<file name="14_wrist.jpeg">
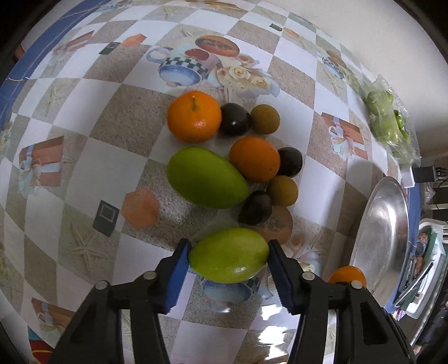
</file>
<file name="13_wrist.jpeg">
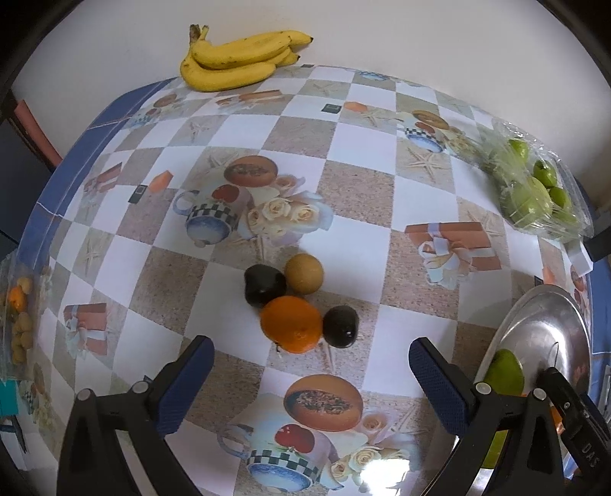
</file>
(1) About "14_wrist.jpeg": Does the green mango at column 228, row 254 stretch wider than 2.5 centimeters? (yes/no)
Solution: yes
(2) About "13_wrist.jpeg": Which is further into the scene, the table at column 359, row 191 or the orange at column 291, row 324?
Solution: table
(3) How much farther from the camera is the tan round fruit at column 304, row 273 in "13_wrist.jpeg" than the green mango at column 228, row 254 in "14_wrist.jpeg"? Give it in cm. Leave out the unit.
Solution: 4.7
